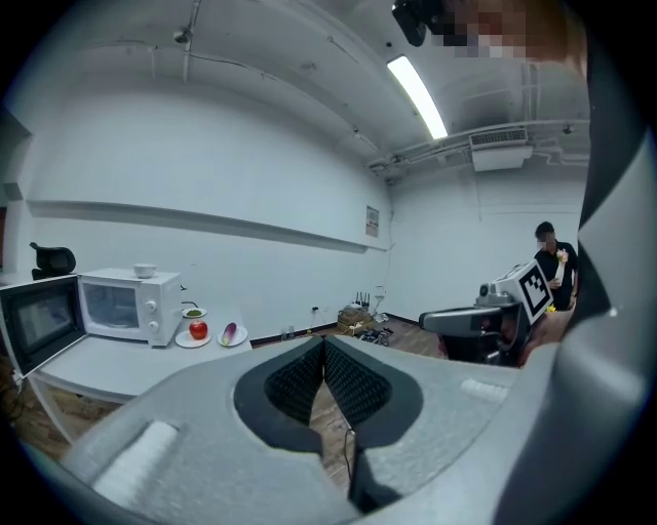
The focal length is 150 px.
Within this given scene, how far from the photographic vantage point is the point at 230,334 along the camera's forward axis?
1.916ft

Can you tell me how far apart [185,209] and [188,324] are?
1.109m

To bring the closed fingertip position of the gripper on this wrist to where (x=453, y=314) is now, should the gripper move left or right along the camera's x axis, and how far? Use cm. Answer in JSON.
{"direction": "right", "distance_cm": 14.8}

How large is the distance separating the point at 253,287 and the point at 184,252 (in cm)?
83.2

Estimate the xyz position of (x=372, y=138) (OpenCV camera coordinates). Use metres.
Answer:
(0.725, -1.962, 2.073)

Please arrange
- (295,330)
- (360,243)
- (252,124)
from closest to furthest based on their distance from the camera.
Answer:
1. (252,124)
2. (295,330)
3. (360,243)

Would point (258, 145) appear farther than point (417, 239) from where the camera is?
No

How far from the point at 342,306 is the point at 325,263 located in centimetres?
85.7

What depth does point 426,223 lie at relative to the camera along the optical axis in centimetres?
267.8

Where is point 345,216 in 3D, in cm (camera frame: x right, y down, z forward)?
(28.9, -68.7, 238.2)

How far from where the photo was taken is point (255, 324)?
171.3cm

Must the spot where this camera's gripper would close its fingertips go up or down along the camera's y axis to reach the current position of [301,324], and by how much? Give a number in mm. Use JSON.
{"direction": "down", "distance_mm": 879}

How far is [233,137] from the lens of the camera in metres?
1.281

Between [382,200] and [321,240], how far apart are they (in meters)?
1.759

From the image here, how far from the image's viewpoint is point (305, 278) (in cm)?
214.2

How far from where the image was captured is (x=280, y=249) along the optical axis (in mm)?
1900

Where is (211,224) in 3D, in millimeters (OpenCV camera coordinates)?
(-1202, -380, 1385)

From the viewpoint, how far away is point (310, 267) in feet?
7.175

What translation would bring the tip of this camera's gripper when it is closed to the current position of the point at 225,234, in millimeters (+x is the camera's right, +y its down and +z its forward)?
(-1096, -332, 1368)

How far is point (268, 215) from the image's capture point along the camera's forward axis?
162.9cm

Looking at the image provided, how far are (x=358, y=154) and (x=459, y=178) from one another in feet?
6.368

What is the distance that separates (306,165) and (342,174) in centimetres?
68.2

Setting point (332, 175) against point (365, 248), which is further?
point (365, 248)

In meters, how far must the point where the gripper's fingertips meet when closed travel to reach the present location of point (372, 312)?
3.297

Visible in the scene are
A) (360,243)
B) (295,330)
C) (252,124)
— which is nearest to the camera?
(252,124)

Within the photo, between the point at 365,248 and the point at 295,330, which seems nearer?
the point at 295,330

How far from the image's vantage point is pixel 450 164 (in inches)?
88.33
